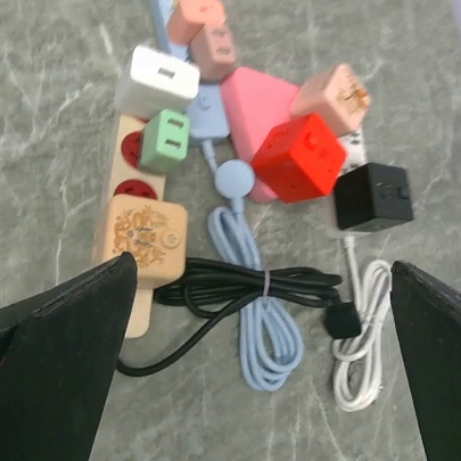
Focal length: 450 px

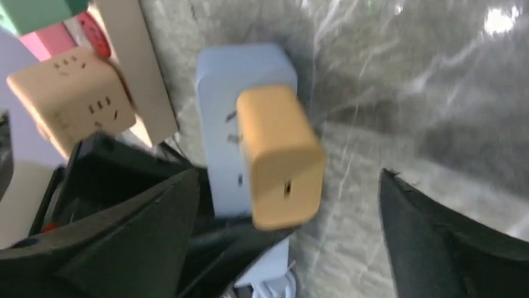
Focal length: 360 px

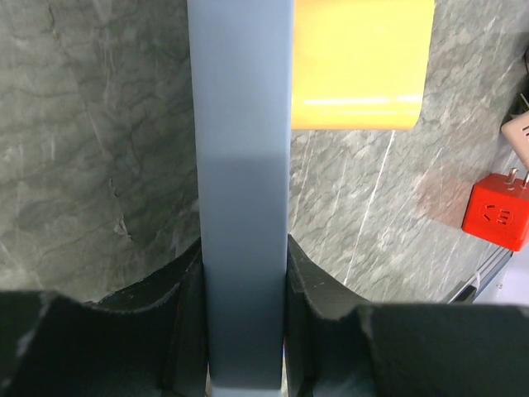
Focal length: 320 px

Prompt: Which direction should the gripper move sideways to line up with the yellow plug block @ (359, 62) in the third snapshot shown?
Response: right

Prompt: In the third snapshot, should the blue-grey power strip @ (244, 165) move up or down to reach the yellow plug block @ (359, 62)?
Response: up

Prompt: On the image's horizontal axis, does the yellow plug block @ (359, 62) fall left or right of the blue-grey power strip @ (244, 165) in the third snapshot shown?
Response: right

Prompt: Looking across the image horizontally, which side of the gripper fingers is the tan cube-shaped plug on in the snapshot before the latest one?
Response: left

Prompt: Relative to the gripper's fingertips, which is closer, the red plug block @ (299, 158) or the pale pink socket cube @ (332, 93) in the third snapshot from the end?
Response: red plug block

